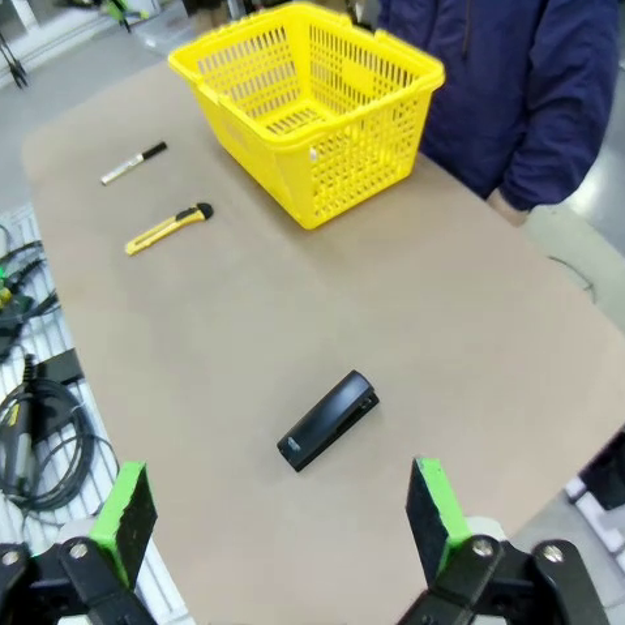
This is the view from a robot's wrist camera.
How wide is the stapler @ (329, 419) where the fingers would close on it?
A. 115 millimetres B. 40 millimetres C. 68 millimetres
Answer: B. 40 millimetres
